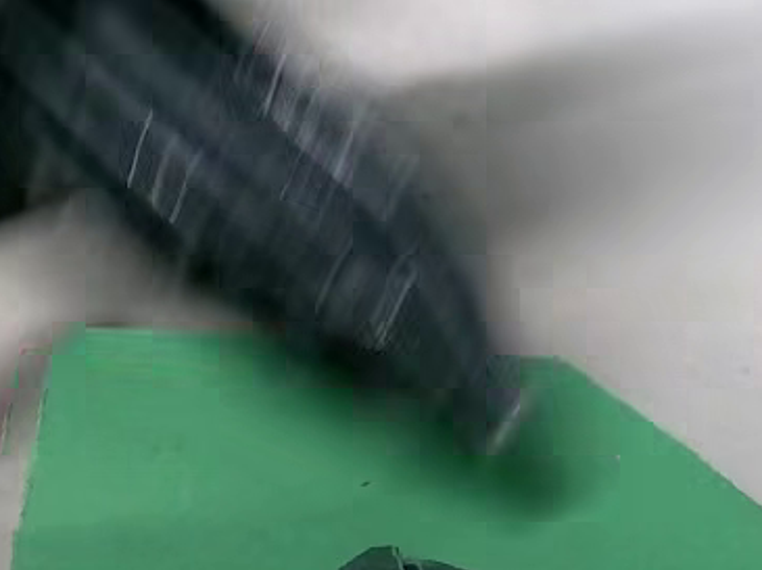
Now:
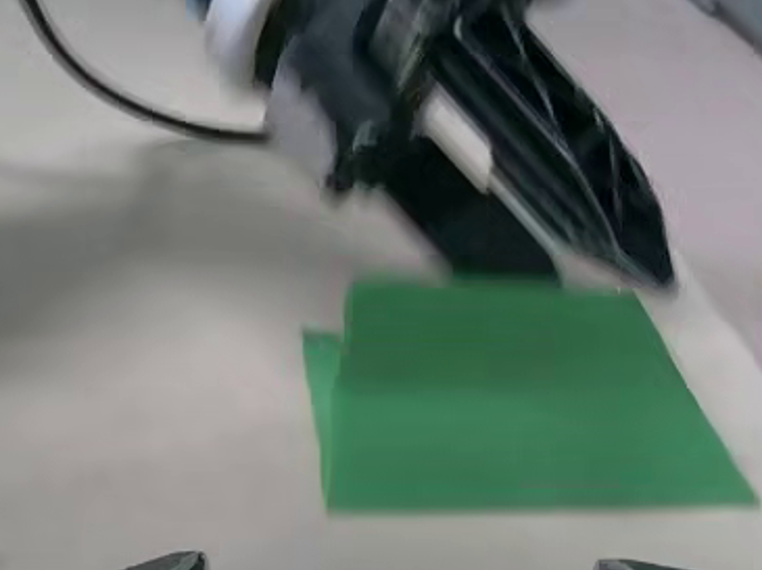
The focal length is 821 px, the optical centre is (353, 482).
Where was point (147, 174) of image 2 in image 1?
out of view
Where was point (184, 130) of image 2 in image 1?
out of view
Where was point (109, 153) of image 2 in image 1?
out of view
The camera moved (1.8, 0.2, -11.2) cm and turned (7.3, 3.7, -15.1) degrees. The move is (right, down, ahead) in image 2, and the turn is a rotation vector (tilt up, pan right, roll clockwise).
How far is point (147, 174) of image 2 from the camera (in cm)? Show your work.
Same point in image 1: out of view, so can't triangulate
Estimated depth: about 29.7 cm
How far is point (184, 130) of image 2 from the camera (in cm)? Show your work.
Same point in image 1: out of view, so can't triangulate
Estimated depth: about 31.3 cm
